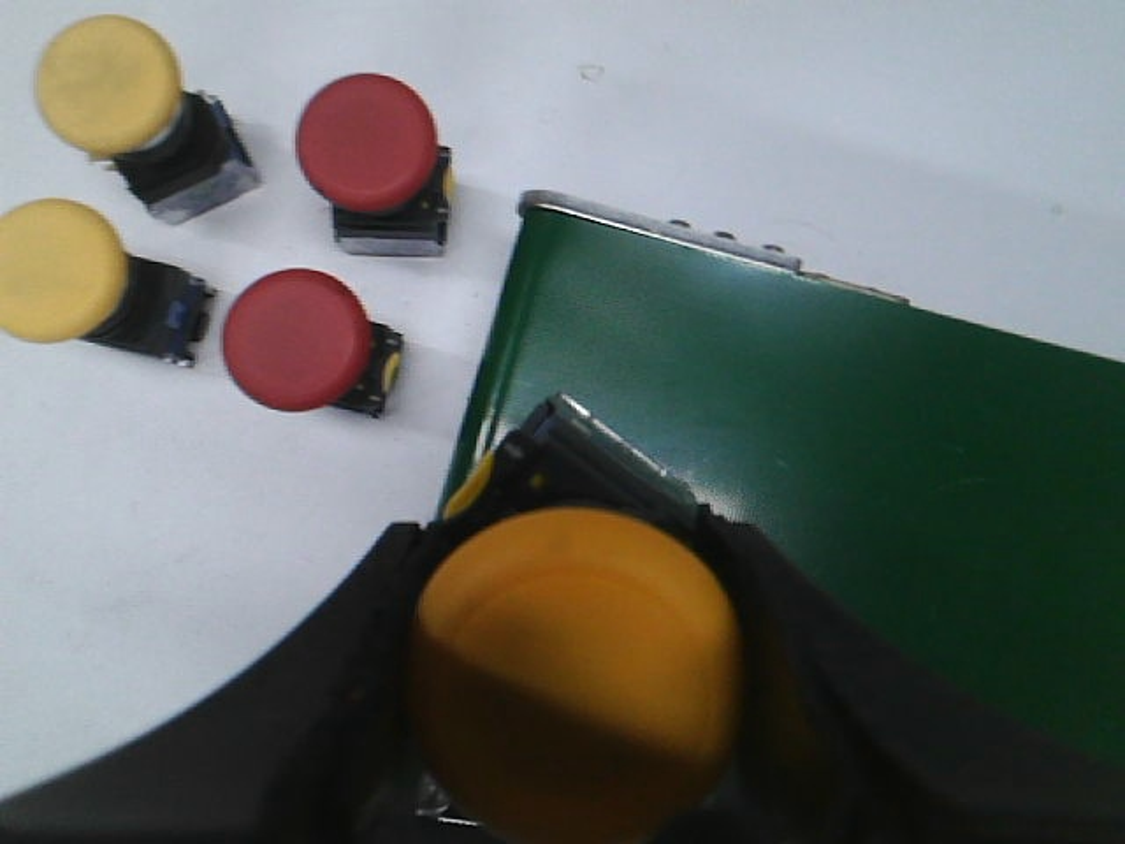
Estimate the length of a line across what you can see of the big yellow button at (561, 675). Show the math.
Real span ~ 3.7 cm
Endpoints: (412, 675), (740, 675)
Apparent span = 740 - 412 = 328 px
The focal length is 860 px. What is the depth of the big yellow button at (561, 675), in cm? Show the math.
Depth = focal length * real span / apparent span = 860 * 3.7 / 328 = 9.7 cm
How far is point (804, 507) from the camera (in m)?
0.235
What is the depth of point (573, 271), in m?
0.238
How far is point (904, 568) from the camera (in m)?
0.235
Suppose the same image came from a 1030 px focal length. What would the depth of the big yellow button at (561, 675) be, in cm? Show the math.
Depth = focal length * real span / apparent span = 1030 * 3.7 / 328 = 11.6 cm
